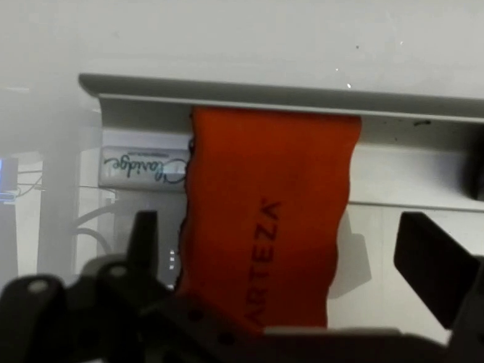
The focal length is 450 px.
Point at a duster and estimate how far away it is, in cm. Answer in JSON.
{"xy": [268, 163], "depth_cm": 15.4}
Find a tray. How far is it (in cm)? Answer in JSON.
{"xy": [223, 91], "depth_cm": 14.7}
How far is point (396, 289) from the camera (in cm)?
20.8
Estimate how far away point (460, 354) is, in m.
0.079
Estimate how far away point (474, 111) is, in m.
0.145
